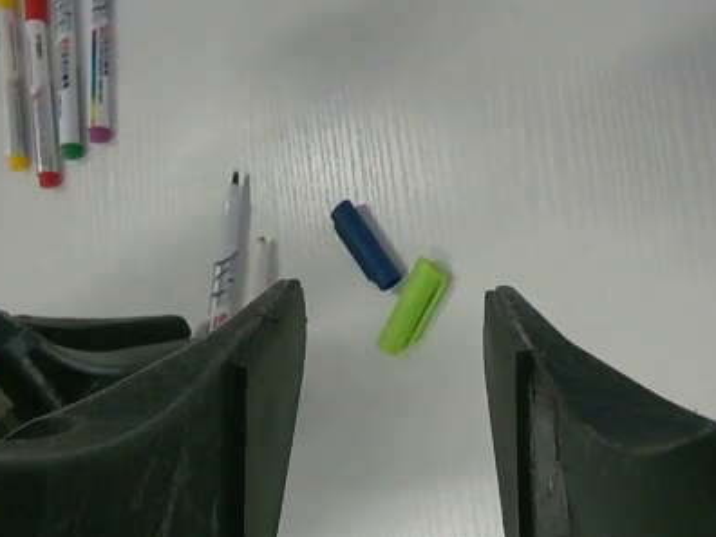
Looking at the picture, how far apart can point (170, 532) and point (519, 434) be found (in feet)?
0.164

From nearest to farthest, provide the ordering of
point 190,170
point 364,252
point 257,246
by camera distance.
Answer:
point 364,252
point 257,246
point 190,170

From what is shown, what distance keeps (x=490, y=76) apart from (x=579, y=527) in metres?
0.243

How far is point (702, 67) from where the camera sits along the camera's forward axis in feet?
0.799

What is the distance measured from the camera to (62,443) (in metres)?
0.071

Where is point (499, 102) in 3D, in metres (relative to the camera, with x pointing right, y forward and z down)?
(0.058, 0.282, -0.068)

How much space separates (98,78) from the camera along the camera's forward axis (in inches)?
15.38

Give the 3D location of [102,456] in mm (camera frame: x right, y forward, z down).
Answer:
(-22, 65, 16)

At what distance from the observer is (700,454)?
41 mm

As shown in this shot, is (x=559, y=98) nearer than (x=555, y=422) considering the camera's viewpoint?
No

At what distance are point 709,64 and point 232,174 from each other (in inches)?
8.53

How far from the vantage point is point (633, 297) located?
255mm

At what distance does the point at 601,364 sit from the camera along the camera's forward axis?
96 millimetres

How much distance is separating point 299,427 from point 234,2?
20.8cm

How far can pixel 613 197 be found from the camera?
25.9 cm

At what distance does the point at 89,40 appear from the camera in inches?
15.92

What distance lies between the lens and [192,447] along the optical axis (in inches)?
3.43

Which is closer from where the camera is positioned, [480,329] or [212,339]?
[212,339]

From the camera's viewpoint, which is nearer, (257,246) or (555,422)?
(555,422)

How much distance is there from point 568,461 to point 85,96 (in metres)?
0.394

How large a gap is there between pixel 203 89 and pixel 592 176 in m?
0.201

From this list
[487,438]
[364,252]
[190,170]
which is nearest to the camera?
[487,438]

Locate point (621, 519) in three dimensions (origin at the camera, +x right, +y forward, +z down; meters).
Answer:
(0.020, 0.054, 0.019)
